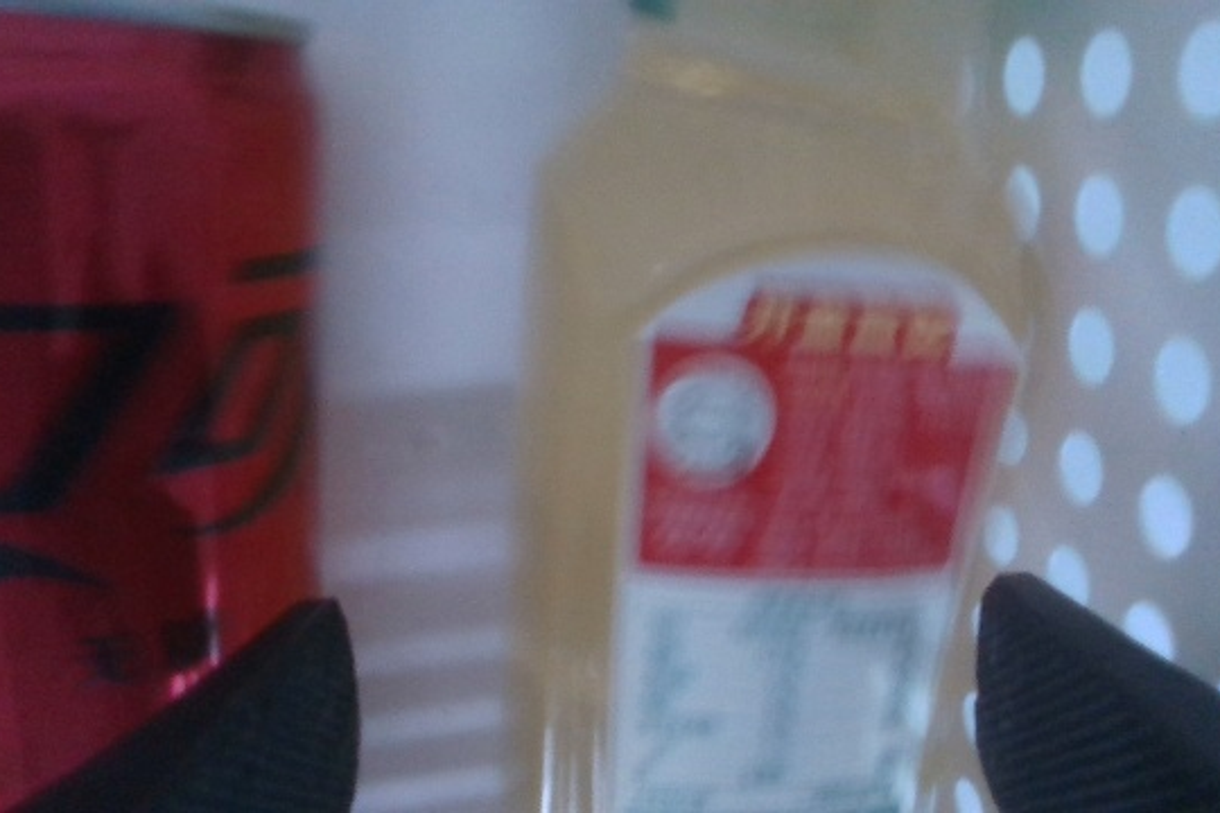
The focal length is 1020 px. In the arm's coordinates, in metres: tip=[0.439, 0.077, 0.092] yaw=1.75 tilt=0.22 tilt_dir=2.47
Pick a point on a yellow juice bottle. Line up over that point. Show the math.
Yellow juice bottle: pixel (776, 407)
Going straight down, the gripper lands at: (624, 561)
Gap right in the picture ≈ 0.023 m
Gap up in the picture ≈ 0.022 m
Picture right, in the arm's axes = (cos(yaw), sin(yaw)) = (cos(1.75), sin(1.75)) = (-0.178, 0.984)
Picture up, in the arm's axes = (-sin(yaw), cos(yaw)) = (-0.984, -0.178)
Move = gap right * picture right + gap up * picture up = 0.023 * (-0.178, 0.984) + 0.022 * (-0.984, -0.178) = (-0.026, 0.019) m
Target = tip + move = (0.439, 0.077) + (-0.026, 0.019) = (0.413, 0.096) m
Length of the move = sqrt((-0.026)^2 + 0.019^2) = 0.032 m
Already lined up (within 0.02 m)? 0.032 >= 0.02, so no
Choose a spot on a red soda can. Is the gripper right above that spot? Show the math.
Red soda can: pixel (100, 385)
Going straight down, the gripper lands at: (624, 561)
Gap right in the picture ≈ -0.076 m
Gap up in the picture ≈ 0.028 m
Picture right, in the arm's axes = (cos(yaw), sin(yaw)) = (cos(1.75), sin(1.75)) = (-0.178, 0.984)
Picture up, in the arm's axes = (-sin(yaw), cos(yaw)) = (-0.984, -0.178)
Move = gap right * picture right + gap up * picture up = -0.076 * (-0.178, 0.984) + 0.028 * (-0.984, -0.178) = (-0.014, -0.080) m
Target = tip + move = (0.439, 0.077) + (-0.014, -0.080) = (0.425, -0.003) m
Length of the move = sqrt((-0.014)^2 + (-0.080)^2) = 0.081 m
Lined up (within 0.02 m)? 0.081 >= 0.02, so no
